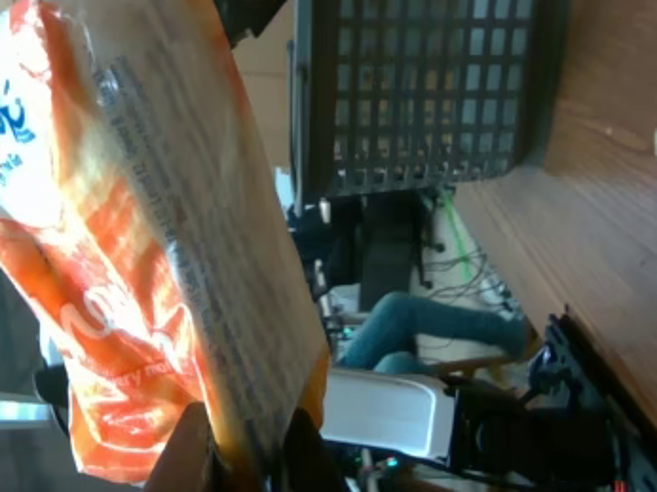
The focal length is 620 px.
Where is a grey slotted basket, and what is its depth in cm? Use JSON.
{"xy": [416, 14], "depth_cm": 61.3}
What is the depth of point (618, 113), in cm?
54.0
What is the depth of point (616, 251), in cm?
54.0
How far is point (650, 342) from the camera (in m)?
0.490
